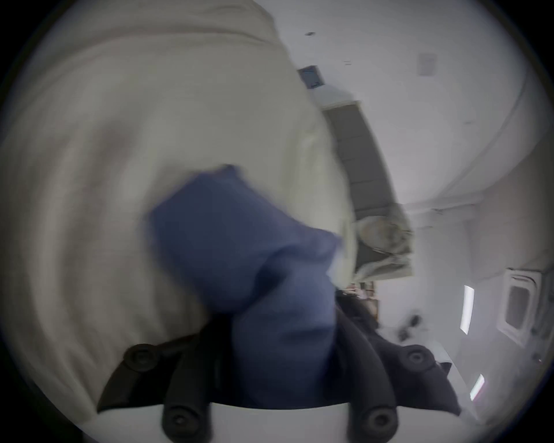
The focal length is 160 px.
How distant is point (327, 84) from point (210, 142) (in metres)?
1.160

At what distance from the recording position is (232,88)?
0.475 ft

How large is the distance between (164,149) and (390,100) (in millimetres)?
1459

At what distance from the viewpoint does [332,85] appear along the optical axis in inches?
31.62

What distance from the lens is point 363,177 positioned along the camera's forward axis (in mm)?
836

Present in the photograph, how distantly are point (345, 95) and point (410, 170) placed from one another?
117.0cm

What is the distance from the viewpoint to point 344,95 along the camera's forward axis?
864mm

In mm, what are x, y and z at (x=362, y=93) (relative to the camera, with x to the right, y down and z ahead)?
(600, -909, 819)

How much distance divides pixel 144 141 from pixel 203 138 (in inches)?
1.93

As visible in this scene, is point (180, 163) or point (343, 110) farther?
point (343, 110)

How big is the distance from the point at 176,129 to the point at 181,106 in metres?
0.021

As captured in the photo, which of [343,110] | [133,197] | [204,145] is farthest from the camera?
[343,110]

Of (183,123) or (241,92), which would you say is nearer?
(183,123)

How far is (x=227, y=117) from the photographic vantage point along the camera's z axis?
133 millimetres

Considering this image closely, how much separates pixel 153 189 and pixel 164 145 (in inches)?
1.16

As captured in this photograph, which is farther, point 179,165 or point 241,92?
point 241,92

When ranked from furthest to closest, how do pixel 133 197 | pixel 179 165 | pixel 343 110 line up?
1. pixel 343 110
2. pixel 179 165
3. pixel 133 197

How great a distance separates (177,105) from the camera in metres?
0.077

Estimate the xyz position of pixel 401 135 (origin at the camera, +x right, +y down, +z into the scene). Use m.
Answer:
(1.106, -0.767, 1.058)

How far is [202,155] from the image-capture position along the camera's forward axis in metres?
0.101

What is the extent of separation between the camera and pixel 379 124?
40.05 inches

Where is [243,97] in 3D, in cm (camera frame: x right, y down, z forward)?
(-4.2, -15.5, 16.3)

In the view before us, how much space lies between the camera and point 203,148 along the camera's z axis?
0.102m
